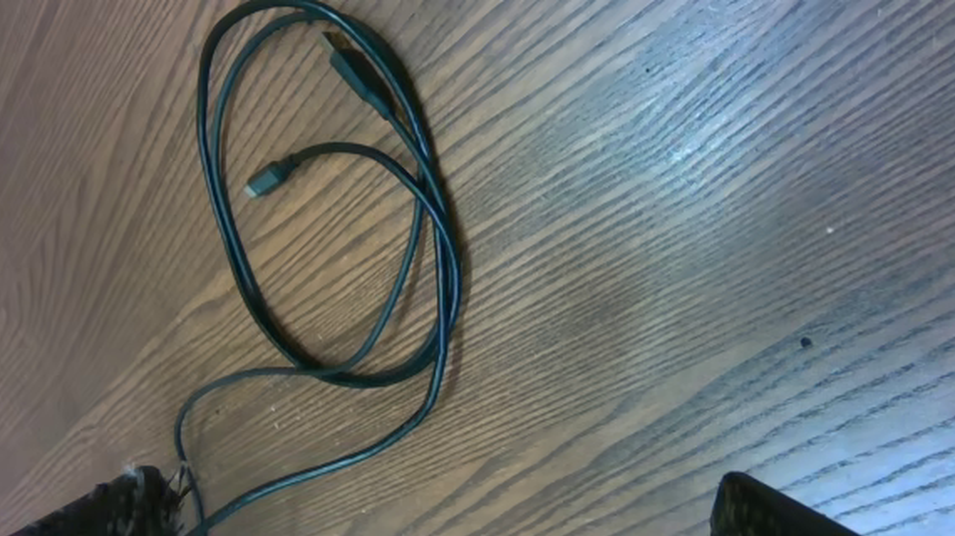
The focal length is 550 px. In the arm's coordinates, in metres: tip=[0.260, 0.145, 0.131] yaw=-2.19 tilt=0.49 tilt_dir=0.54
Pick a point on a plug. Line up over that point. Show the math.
Plug: at (349, 61)
Spot straight below the gripper: (609, 311)
Gap right in the picture ≈ -0.118 m
Gap up in the picture ≈ 0.101 m
Picture right, in the arm's axes = (cos(yaw), sin(yaw)) = (cos(-2.19), sin(-2.19)) = (-0.580, -0.814)
Picture up, in the arm's axes = (-sin(yaw), cos(yaw)) = (0.814, -0.580)
Move = gap right · picture right + gap up · picture up = -0.118 · (-0.580, -0.814) + 0.101 · (0.814, -0.580) = (0.151, 0.037) m
Goal = tip + move = (0.260, 0.145) + (0.151, 0.037) = (0.411, 0.182) m
Length of the move = √(0.151² + 0.037²) = 0.155 m
Lined up already (within 0.02 m)? 0.155 ≥ 0.02, so no
